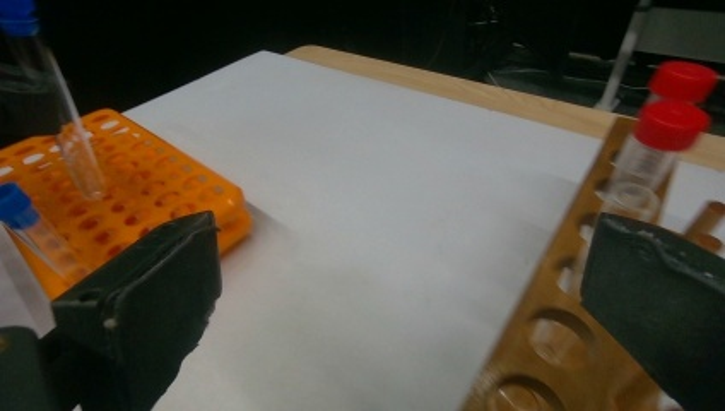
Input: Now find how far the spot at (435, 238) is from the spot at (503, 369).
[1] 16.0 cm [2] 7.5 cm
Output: 1
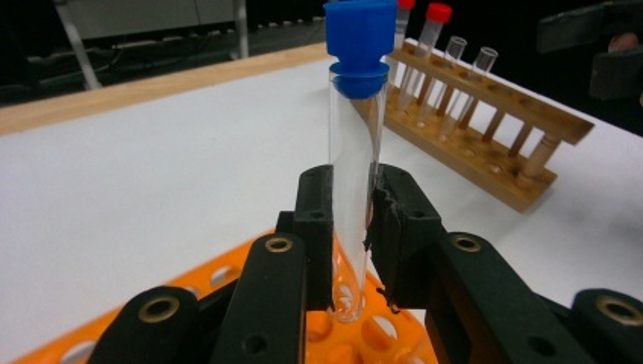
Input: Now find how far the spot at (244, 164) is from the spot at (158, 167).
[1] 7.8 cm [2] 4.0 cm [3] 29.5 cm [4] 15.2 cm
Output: 1
